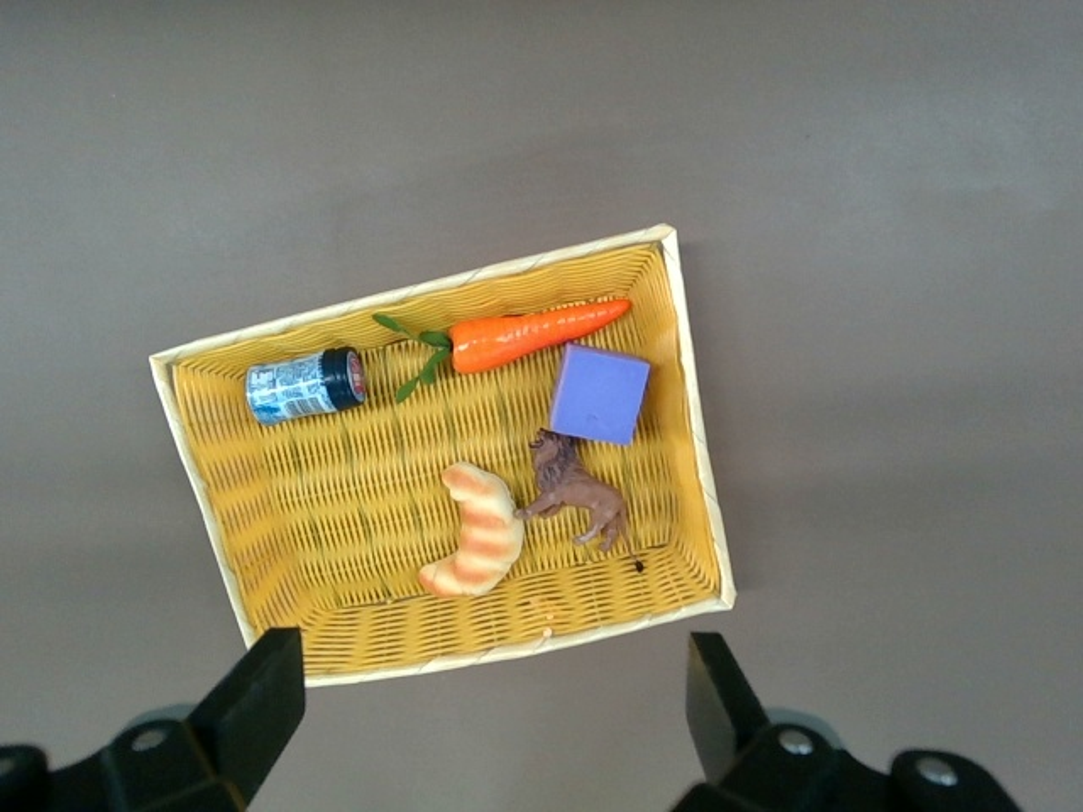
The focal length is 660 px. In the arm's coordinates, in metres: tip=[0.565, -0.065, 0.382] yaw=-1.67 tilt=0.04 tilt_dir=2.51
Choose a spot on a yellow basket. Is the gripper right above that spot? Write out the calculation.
Yellow basket: pixel (329, 508)
Spot straight below the gripper: (538, 410)
Gap right in the image: about -0.178 m
Gap up in the image: about -0.083 m
Image right, in the arm's axes = (cos(yaw), sin(yaw)) = (cos(-1.67), sin(-1.67)) = (-0.099, -0.995)
Image up, in the arm's axes = (-sin(yaw), cos(yaw)) = (0.995, -0.099)
Move = gap right * image right + gap up * image up = -0.178 * (-0.099, -0.995) + (-0.083) * (0.995, -0.099) = (-0.065, 0.185) m
New position = tip + move = (0.565, -0.065) + (-0.065, 0.185) = (0.500, 0.120) m
Length of the move = sqrt((-0.065)^2 + 0.185^2) = 0.196 m
Lined up (within 0.02 m)? 0.196 >= 0.02, so no
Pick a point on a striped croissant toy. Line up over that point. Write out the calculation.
Striped croissant toy: pixel (491, 533)
Spot straight below the gripper: (538, 410)
Gap right in the image: about -0.037 m
Gap up in the image: about -0.093 m
Image right, in the arm's axes = (cos(yaw), sin(yaw)) = (cos(-1.67), sin(-1.67)) = (-0.099, -0.995)
Image up, in the arm's axes = (-sin(yaw), cos(yaw)) = (0.995, -0.099)
Move = gap right * image right + gap up * image up = -0.037 * (-0.099, -0.995) + (-0.093) * (0.995, -0.099) = (-0.089, 0.046) m
New position = tip + move = (0.565, -0.065) + (-0.089, 0.046) = (0.476, -0.019) m
Length of the move = sqrt((-0.089)^2 + 0.046^2) = 0.100 m
Lined up already (within 0.02 m)? 0.100 >= 0.02, so no
